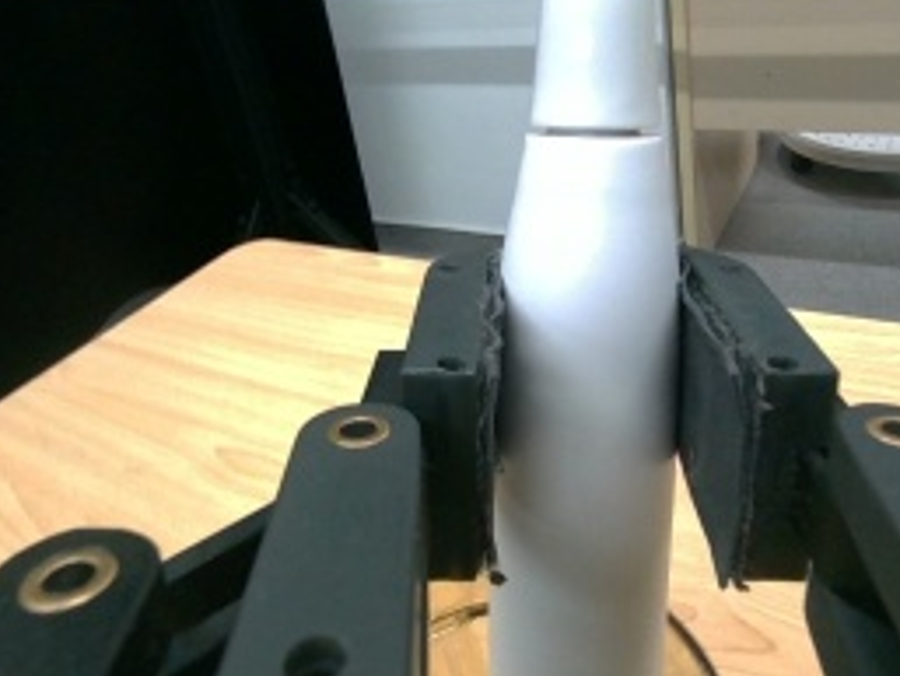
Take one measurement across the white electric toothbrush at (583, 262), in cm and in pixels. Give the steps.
Physical size ≈ 2.2 cm
Edges: (500, 260), (675, 265)
Apparent size = √((675 − 500)² + (265 − 260)²) = 175 px
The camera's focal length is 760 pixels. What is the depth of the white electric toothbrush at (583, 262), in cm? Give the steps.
Depth = focal length × physical size / apparent size = 760 × 2.2 / 175 = 9.6 cm
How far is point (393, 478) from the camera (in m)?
0.064
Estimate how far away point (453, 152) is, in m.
1.549
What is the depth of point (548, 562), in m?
0.096
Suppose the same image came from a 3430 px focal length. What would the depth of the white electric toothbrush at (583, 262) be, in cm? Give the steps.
Depth = focal length × physical size / apparent size = 3430 × 2.2 / 175 = 43.1 cm
